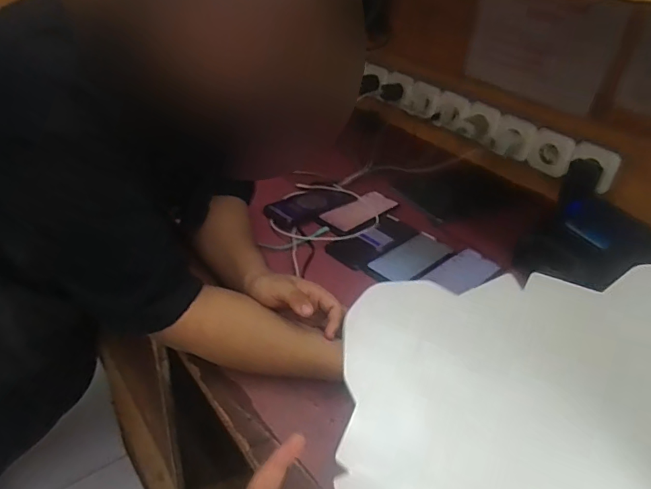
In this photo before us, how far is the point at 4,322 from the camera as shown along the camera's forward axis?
0.72 m

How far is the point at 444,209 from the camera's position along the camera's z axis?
3.437 ft

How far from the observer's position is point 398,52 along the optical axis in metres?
1.26

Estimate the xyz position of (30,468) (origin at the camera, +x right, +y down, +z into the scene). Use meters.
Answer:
(-0.695, 0.525, 1.131)

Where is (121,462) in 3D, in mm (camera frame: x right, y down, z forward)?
(-551, 591, 1302)

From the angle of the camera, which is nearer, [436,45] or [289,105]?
[289,105]

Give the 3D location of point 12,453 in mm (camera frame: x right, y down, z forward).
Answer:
(-610, 408, 939)

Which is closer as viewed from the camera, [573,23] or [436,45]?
[573,23]

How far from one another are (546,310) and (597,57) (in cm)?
77.9

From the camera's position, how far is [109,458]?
4.188 ft

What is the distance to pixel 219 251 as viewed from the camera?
686 mm

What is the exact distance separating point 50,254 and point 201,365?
0.31 meters

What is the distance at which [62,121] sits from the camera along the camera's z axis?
0.64m

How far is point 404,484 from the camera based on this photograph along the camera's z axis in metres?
0.30

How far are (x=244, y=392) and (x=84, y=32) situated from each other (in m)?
0.47

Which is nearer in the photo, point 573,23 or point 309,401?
point 309,401

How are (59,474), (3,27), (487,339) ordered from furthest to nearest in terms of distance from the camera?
(59,474) > (3,27) > (487,339)

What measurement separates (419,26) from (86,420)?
130.1cm

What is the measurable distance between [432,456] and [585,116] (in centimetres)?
82.3

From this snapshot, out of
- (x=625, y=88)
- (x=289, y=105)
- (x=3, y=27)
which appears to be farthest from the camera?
(x=625, y=88)

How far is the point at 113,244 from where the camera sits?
76.5 centimetres

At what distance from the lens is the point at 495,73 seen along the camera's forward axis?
39.59 inches

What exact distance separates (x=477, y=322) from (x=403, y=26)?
109.7cm
